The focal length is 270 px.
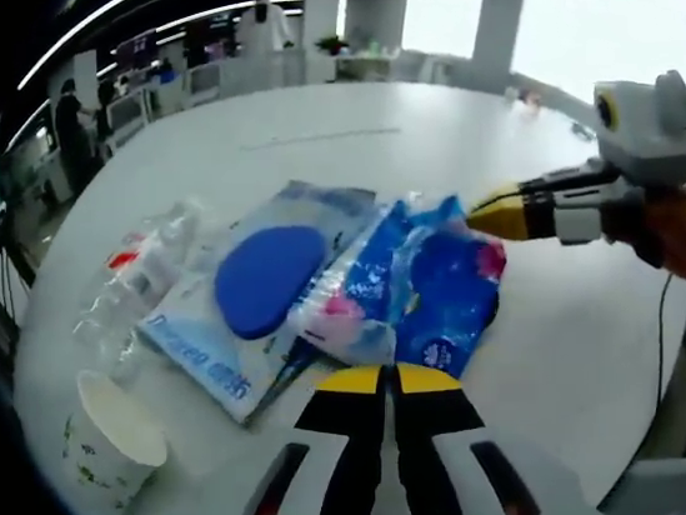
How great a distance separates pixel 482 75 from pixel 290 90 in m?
2.58

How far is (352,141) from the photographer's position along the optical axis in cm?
40.8

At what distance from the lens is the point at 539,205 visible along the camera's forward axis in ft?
0.43

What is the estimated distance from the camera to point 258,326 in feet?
0.55

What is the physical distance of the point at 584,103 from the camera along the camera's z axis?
118.7 cm

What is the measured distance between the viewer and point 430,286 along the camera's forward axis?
5.74 inches

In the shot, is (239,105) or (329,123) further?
(239,105)

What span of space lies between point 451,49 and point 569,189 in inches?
141.77

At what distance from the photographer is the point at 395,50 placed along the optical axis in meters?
2.52

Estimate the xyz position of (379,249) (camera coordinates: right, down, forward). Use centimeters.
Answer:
(2.3, -0.5, 16.5)

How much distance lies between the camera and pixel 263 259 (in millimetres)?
208

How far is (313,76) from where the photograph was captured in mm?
2485

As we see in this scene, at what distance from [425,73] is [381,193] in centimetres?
287.4

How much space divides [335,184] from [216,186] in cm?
16.2

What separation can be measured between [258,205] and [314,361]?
0.624 feet

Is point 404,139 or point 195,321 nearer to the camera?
point 195,321

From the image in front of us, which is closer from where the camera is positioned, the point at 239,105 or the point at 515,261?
the point at 515,261

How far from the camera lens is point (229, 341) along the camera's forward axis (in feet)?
0.53

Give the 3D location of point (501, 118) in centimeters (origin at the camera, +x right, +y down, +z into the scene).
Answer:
(47.2, -43.3, 62.6)

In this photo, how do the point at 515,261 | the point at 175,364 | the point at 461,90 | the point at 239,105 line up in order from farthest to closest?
the point at 461,90 → the point at 239,105 → the point at 515,261 → the point at 175,364

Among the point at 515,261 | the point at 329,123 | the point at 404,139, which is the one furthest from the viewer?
the point at 329,123

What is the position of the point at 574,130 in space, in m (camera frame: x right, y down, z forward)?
(1.019, -0.584, 0.752)

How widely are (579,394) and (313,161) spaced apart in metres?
0.40
